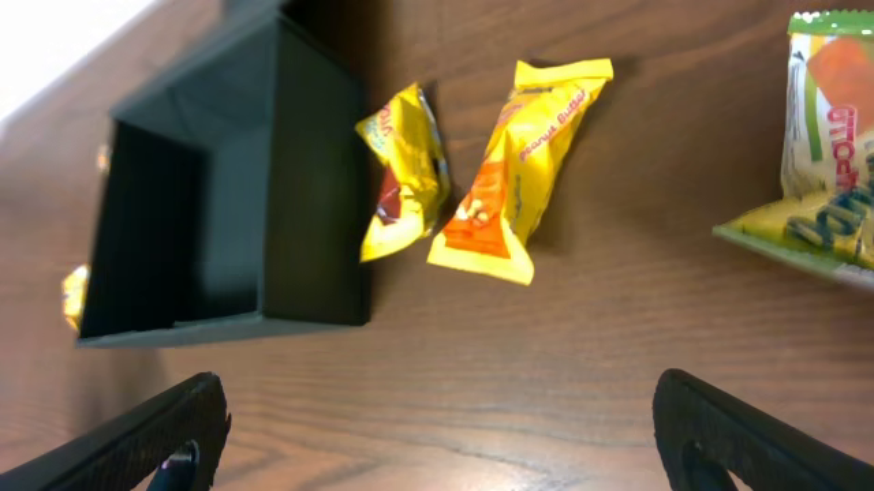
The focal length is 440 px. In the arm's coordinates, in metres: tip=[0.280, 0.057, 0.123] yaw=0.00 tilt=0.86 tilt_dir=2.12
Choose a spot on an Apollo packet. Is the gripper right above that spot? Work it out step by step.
Apollo packet: at (829, 93)
Where the gripper would land: (584, 388)
Error right in the image ≈ 0.103 m
Error up in the image ≈ 0.106 m
Image right, in the arm's axes = (cos(yaw), sin(yaw)) = (cos(0.00), sin(0.00)) = (1.000, 0.000)
Image up, in the arm's axes = (-sin(yaw), cos(yaw)) = (0.000, 1.000)
Move = error right · image right + error up · image up = 0.103 · (1.000, 0.000) + 0.106 · (0.000, 1.000) = (0.103, 0.106) m
Goal = tip + move = (0.280, 0.057) + (0.103, 0.106) = (0.383, 0.163) m
Length of the move = √(0.103² + 0.106²) = 0.148 m
Lined up (within 0.02 m)? 0.148 ≥ 0.02, so no
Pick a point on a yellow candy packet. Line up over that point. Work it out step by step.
Yellow candy packet: at (478, 246)
Where the gripper would land: (584, 388)
Error right in the image ≈ -0.039 m
Error up in the image ≈ 0.067 m
Image right, in the arm's axes = (cos(yaw), sin(yaw)) = (cos(0.00), sin(0.00)) = (1.000, 0.000)
Image up, in the arm's axes = (-sin(yaw), cos(yaw)) = (0.000, 1.000)
Move = error right · image right + error up · image up = -0.039 · (1.000, 0.000) + 0.067 · (0.000, 1.000) = (-0.039, 0.067) m
Goal = tip + move = (0.280, 0.057) + (-0.039, 0.067) = (0.241, 0.124) m
Length of the move = √((-0.039)² + 0.067²) = 0.078 m
Lined up before moving (within 0.02 m)? 0.078 ≥ 0.02, so no
